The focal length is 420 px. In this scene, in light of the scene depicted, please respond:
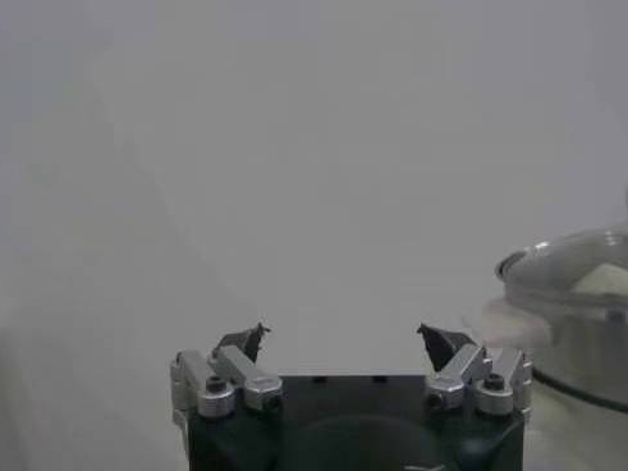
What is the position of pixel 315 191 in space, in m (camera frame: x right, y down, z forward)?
(0.002, -0.063, 0.604)

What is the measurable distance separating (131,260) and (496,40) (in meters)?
0.613

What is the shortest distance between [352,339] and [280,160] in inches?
11.04

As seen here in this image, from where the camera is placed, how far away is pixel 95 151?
58.9 cm

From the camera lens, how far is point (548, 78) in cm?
60.7

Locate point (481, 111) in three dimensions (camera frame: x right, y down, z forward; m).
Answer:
(0.243, -0.179, 0.604)

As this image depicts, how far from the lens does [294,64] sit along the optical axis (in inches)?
23.22

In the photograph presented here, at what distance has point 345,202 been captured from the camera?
1.989ft

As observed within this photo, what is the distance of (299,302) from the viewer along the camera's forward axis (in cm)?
61.4

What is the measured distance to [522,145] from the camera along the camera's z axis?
1.998 ft

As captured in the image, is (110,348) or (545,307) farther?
(110,348)

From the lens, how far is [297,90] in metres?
0.593

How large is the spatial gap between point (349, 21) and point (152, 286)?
0.467 metres

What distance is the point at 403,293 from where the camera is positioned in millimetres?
618

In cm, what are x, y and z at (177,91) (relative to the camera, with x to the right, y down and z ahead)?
(-19.0, -19.9, 58.7)

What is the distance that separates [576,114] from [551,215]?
15.4 cm

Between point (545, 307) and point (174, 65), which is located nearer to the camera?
point (545, 307)

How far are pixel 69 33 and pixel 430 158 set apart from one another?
0.527 metres

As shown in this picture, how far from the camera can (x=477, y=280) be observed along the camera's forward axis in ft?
2.030

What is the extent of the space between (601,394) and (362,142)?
0.430 meters
